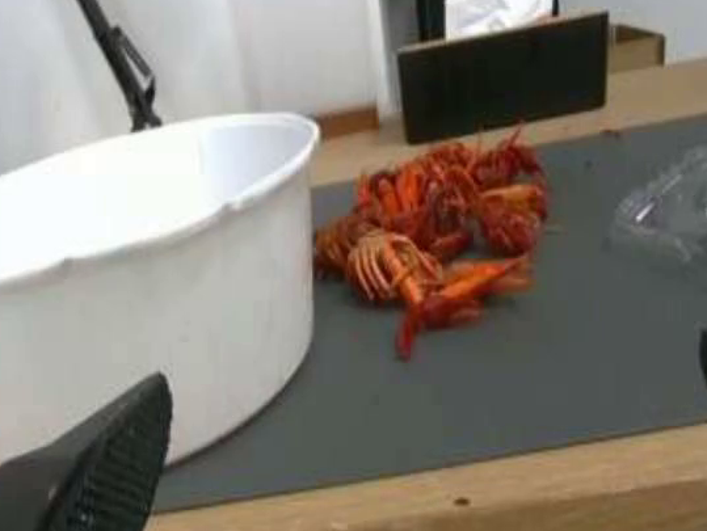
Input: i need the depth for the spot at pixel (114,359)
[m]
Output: about 0.271 m
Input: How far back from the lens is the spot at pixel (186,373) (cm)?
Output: about 28.7 cm
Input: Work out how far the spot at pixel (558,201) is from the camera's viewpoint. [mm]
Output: about 496 mm
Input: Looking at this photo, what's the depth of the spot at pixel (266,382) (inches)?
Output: about 12.8 in
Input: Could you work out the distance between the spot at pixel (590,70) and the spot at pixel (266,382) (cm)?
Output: about 52.7 cm
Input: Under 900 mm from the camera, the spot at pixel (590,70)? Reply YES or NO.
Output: YES
